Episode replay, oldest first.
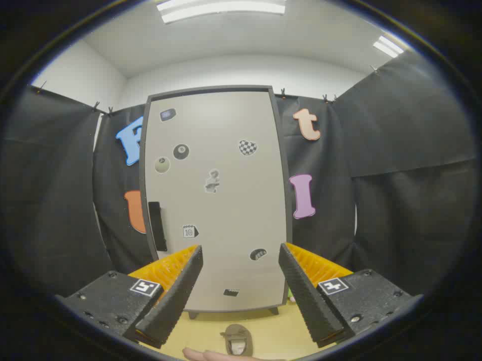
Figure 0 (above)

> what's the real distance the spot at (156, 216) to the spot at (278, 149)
Straight line: 14.9 inches.
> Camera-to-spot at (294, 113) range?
Looks like 42.7 inches.
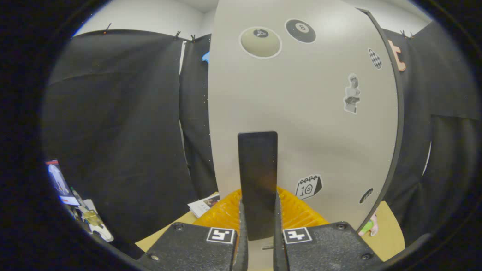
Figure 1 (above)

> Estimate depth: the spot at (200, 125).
The camera is 36.1 inches from the spot at (200, 125).
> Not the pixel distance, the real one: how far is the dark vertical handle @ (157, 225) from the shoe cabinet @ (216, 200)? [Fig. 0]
That's roughly 7.0 inches.
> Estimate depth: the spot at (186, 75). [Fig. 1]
Maybe 34.8 inches.
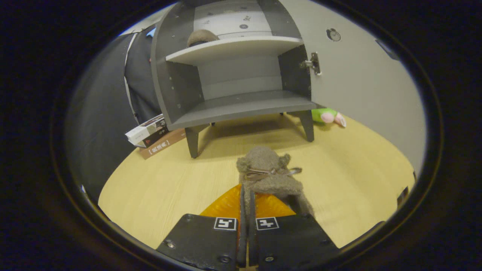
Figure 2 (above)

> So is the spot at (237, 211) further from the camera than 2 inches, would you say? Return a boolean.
True
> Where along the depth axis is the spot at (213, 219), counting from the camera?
Estimated at 2.3 inches.
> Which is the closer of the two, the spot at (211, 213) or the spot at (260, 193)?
That would be the spot at (211, 213).
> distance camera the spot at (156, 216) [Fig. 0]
About 14.5 inches.
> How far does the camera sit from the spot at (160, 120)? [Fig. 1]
Depth: 32.0 inches.
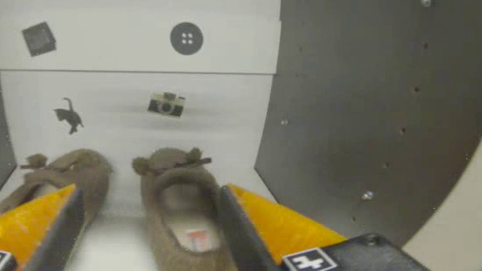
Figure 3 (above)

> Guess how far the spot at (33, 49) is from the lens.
5.2 inches, roughly.
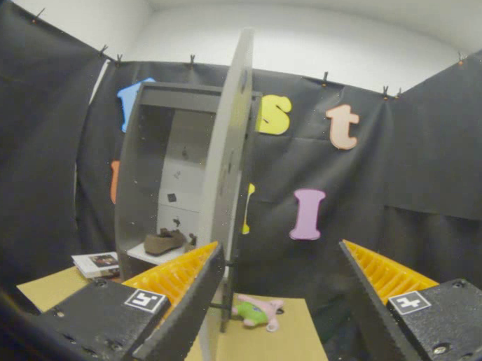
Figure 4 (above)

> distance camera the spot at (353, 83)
It's roughly 42.3 inches from the lens.
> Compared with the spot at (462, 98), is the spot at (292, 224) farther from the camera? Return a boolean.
True
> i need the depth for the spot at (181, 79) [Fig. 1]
The camera is 35.3 inches from the spot at (181, 79).
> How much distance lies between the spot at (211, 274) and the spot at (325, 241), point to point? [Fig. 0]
About 39.9 inches, straight-line.
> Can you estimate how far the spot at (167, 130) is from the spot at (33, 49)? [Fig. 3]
I get 4.3 inches.
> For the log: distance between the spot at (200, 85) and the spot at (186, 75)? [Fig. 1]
6.4 inches or so.
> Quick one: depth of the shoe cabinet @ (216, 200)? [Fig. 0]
Depth: 15.7 inches.
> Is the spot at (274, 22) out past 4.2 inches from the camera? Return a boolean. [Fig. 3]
True
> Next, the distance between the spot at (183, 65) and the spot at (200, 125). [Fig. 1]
Approximately 20.3 inches.
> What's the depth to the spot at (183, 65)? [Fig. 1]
The depth is 34.6 inches.
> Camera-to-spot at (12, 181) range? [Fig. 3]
Estimated at 6.1 inches.
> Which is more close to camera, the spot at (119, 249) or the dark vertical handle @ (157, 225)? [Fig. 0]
Closer: the dark vertical handle @ (157, 225)
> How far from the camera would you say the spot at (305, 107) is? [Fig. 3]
I'd say 6.4 inches.
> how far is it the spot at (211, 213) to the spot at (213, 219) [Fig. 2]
The distance is about 0.8 inches.
